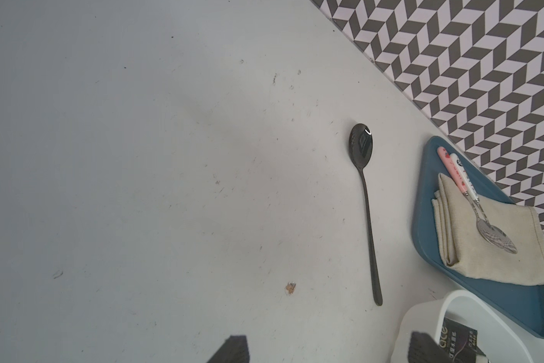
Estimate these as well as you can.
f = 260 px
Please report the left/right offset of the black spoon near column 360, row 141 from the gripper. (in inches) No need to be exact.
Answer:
Looks like 3 inches right.
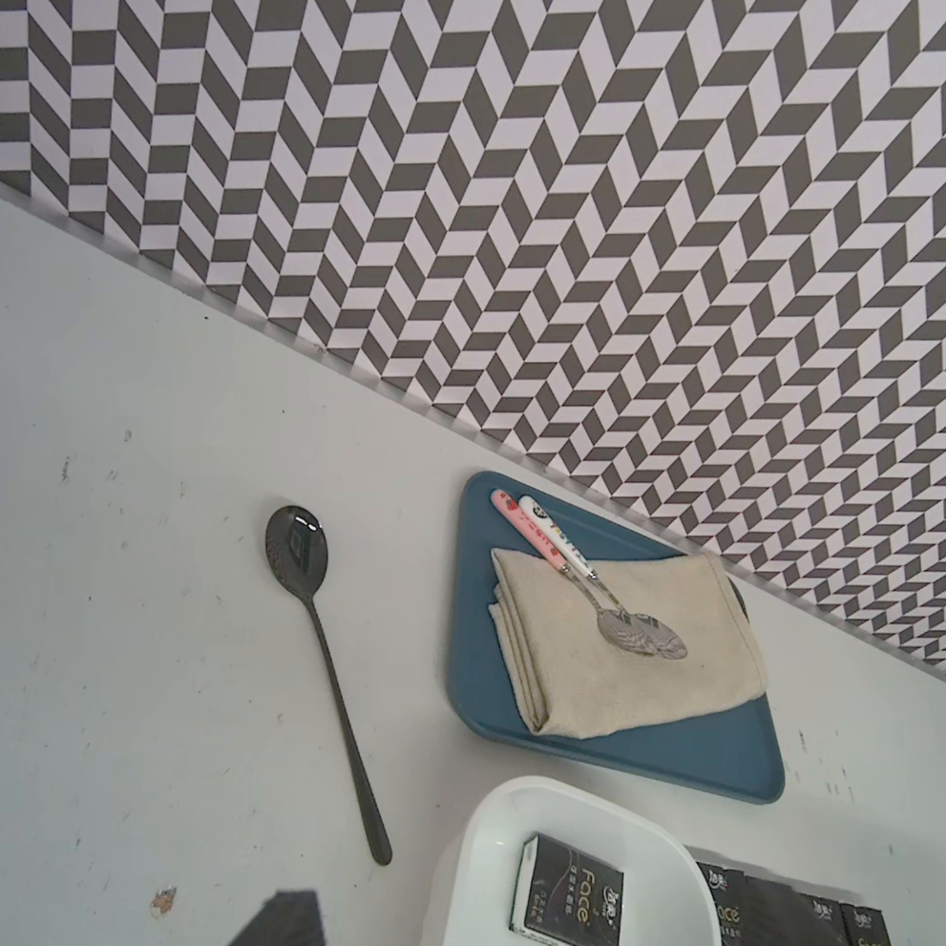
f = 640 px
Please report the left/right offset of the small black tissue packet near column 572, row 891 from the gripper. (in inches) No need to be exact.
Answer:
Looks like 2 inches right.
